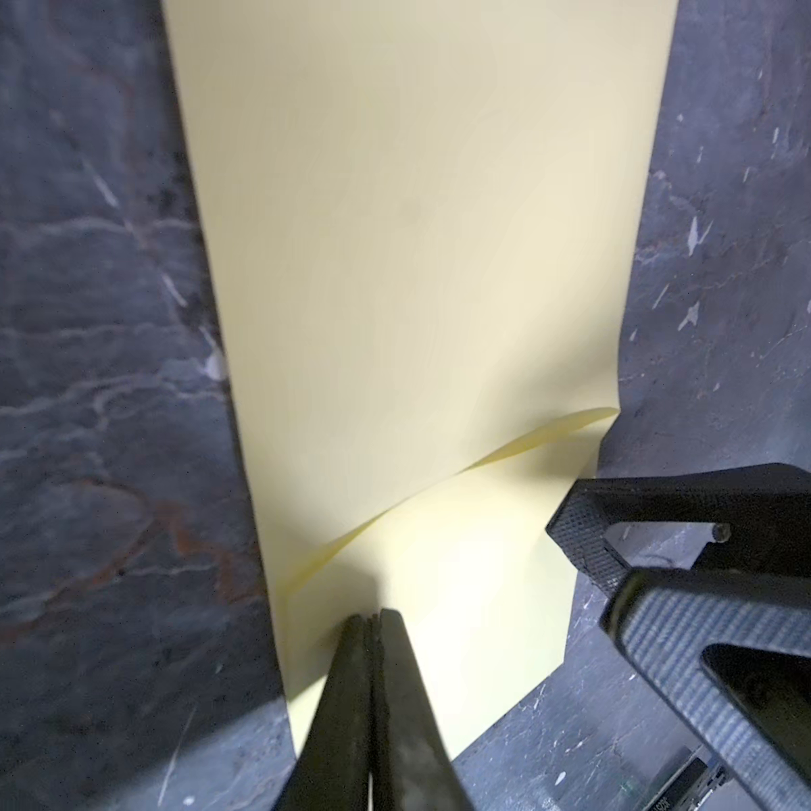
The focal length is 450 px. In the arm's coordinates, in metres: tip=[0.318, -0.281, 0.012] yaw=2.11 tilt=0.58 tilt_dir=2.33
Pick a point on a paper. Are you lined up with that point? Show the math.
Paper: at (420, 147)
Going straight down, the gripper lands at: (359, 635)
Error right in the picture ≈ 0.008 m
Error up in the picture ≈ 0.088 m
Picture right, in the arm's axes = (cos(yaw), sin(yaw)) = (cos(2.11), sin(2.11)) = (-0.513, 0.858)
Picture up, in the arm's axes = (-sin(yaw), cos(yaw)) = (-0.858, -0.513)
Move = error right × picture right + error up × picture up = 0.008 × (-0.513, 0.858) + 0.088 × (-0.858, -0.513) = (-0.080, -0.038) m
Goal = tip + move = (0.318, -0.281) + (-0.080, -0.038) = (0.238, -0.319) m
Distance to move = √((-0.080)² + (-0.038)²) = 0.089 m
Lined up (within 0.02 m)? 0.089 ≥ 0.02, so no
